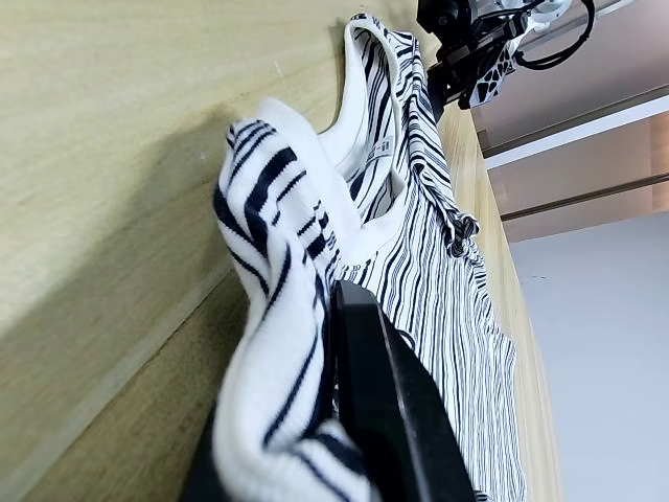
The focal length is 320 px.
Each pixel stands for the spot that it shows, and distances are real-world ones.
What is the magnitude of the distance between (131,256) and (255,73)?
92 mm

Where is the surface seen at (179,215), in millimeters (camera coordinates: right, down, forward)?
(-41, -14, 84)

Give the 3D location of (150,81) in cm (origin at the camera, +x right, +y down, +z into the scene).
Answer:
(-4.9, -5.0, 8.5)

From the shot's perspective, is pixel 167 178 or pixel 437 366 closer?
pixel 167 178

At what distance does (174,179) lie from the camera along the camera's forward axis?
84mm

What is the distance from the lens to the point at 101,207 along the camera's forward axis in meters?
0.070

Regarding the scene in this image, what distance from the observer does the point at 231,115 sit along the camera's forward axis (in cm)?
10.8

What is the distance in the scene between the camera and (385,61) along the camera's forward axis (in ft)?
0.657

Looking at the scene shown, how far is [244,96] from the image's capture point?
0.116m

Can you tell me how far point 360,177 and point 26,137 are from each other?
0.437ft

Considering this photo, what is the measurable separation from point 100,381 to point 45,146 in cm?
4.8

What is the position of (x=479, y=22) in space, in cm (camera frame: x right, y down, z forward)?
(13.3, -22.6, 28.9)

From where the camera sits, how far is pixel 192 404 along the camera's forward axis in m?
0.077

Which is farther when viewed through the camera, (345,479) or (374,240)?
(374,240)

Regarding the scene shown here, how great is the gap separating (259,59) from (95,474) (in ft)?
0.471

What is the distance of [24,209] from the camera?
0.192 feet

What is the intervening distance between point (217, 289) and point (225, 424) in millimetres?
40

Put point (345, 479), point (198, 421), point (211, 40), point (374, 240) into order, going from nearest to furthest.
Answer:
point (345, 479) < point (198, 421) < point (211, 40) < point (374, 240)

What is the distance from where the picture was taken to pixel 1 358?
0.171 feet

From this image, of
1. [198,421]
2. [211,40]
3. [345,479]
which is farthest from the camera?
[211,40]

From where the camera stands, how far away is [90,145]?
0.070 m

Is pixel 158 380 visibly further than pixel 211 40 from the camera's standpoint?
No
